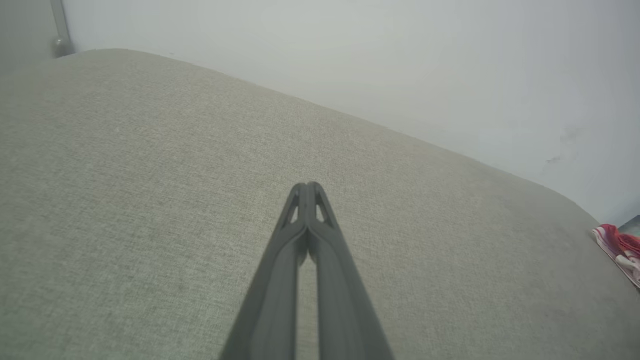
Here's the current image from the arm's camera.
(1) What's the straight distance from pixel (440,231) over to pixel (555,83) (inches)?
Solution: About 24.6 in
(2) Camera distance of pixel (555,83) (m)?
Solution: About 0.588 m
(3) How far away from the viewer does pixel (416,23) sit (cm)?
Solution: About 54.1 cm
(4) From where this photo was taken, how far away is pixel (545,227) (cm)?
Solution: About 36.9 cm
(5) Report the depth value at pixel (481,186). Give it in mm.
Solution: About 400 mm
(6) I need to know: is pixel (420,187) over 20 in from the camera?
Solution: No
